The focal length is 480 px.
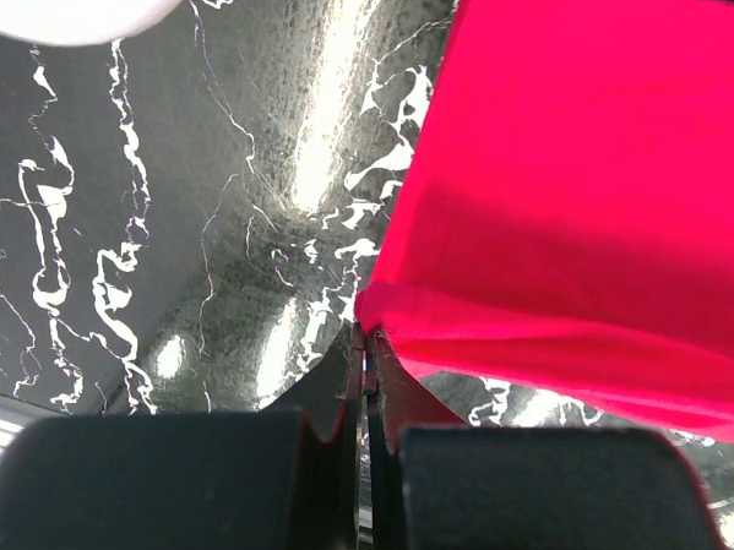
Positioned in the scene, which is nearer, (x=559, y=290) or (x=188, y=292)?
(x=559, y=290)

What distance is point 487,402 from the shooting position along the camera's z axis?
27.3 cm

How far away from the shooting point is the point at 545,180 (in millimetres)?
186

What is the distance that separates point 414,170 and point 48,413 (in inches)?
13.59

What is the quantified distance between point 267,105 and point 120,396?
0.808ft

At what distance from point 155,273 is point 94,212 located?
0.138 feet

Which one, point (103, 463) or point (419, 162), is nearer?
point (103, 463)

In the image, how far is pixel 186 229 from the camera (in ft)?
0.777

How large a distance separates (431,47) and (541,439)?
0.546ft

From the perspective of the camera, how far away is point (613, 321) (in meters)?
0.212

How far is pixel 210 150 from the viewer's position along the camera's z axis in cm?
20.9

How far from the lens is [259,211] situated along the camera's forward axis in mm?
224

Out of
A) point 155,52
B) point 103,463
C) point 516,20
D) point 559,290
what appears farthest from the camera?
point 559,290

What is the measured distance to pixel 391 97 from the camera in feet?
0.600

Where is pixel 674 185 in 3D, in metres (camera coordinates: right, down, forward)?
(0.116, -0.034, 0.178)

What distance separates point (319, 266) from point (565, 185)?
4.62 inches

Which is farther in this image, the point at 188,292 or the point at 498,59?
the point at 188,292

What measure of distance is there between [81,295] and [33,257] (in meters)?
0.032

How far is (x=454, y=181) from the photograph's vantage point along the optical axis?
0.193m

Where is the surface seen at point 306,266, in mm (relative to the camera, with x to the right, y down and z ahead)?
(-30, -4, 238)

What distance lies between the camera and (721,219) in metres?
0.182

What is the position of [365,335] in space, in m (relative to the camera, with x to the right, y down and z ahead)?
(0.000, 0.017, 0.140)

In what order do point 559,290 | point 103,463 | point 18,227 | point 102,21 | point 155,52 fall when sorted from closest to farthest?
point 103,463
point 102,21
point 155,52
point 559,290
point 18,227
